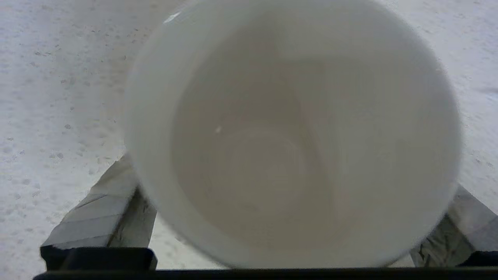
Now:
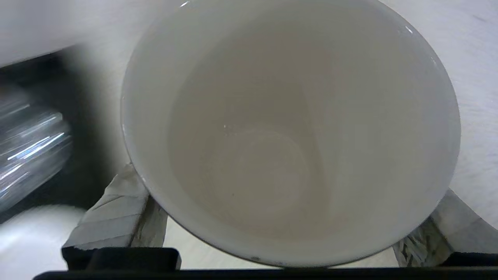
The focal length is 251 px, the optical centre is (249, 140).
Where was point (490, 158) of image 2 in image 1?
[470, 153]
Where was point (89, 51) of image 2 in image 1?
out of view
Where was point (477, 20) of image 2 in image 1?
out of view
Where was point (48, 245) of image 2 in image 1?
out of view
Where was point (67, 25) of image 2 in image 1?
out of view
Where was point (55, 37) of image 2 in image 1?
out of view
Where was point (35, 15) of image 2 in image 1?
out of view
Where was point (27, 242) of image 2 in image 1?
out of view
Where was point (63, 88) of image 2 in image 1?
out of view
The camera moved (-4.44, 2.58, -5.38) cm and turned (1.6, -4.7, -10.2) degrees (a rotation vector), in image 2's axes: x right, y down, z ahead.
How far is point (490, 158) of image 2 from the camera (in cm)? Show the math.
Match in image 1: (470, 153)
Lens distortion: small
Without the rotation = (470, 153) rotated by (-1.6, 4.7, 10.2) degrees = (503, 206)
Disparity in y = 206 - 158 = 48 px
Pixels from centre = 206 - 140 = 66 px
Depth = (focal length · move down - pixels from centre · move ahead) / disparity = (251 · 2.58 - 66 · (-5.38)) / 48 = (647.58 - (-355.08)) / 48 = 1002.66 / 48 = 20.9 cm
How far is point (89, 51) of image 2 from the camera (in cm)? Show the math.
Match in image 1: out of view, so can't triangulate
Depth ≈ 20.9 cm
